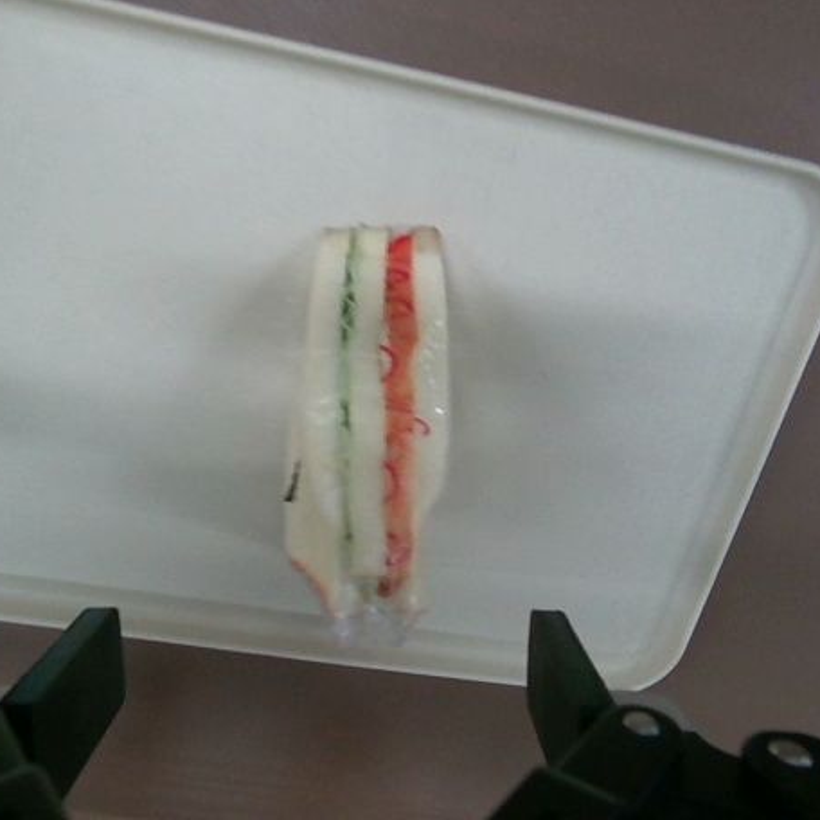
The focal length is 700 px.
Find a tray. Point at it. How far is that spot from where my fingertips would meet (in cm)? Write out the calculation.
Where the fingertips would meet: at (330, 621), depth ≈ 16.3 cm
Tray: at (71, 227), depth ≈ 27.1 cm
Ahead = object depth − fingertip depth = 27.1 − 16.3 = 10.8 cm
Right of the fingertips ≈ -11.0 cm
Down from the fingertips ≈ -11.9 cm
Total distance = √(ahead² + right² + down²) = √(10.8² + (-11.0)² + (-11.9)²) = 19.5 cm
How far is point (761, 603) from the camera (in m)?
0.352
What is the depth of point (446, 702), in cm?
36.3
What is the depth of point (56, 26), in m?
0.247
